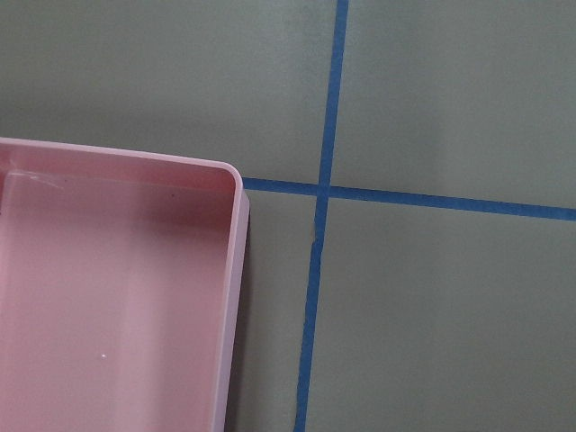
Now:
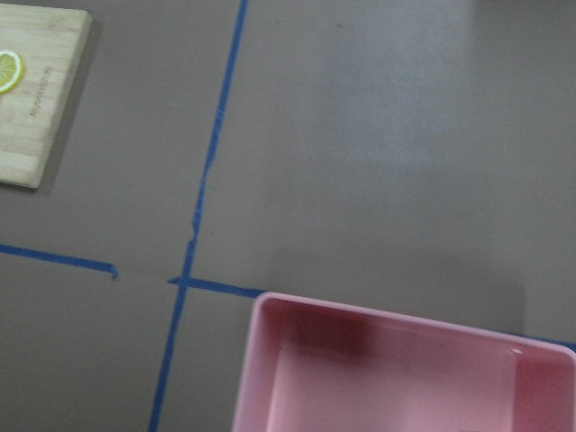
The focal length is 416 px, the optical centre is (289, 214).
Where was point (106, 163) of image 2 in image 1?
out of view
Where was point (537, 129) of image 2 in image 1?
out of view
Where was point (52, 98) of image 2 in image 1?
out of view
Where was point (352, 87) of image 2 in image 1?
out of view
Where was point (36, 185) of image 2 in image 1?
out of view
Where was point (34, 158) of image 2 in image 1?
out of view
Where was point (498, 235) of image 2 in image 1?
[205, 51]
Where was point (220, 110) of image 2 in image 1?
out of view
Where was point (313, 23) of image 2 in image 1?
out of view
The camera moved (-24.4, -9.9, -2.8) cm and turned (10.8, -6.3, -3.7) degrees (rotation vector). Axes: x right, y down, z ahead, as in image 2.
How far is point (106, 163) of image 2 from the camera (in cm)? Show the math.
Match in image 1: out of view, so can't triangulate
Estimated depth ≈ 51.8 cm
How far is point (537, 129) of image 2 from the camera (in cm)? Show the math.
Match in image 1: out of view, so can't triangulate
Estimated depth ≈ 45.5 cm
